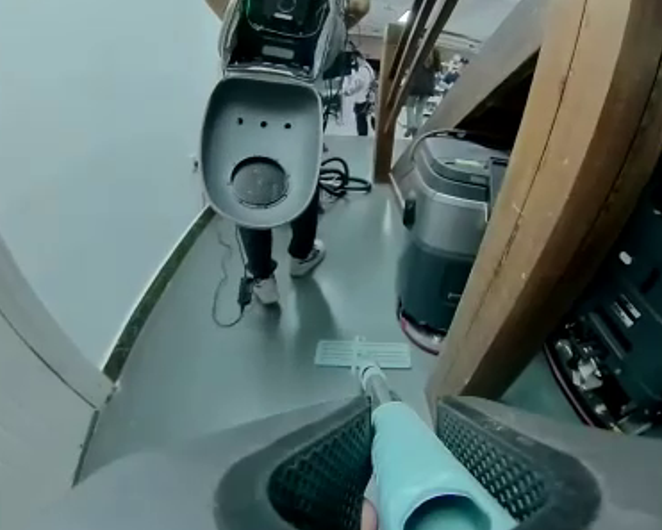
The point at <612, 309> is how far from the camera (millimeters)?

659

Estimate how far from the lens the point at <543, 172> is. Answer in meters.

0.321

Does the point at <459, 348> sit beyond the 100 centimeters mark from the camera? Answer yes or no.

No.

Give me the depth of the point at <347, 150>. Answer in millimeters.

3320

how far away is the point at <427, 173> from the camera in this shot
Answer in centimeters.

82.5

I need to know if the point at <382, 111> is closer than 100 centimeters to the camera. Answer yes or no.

No.

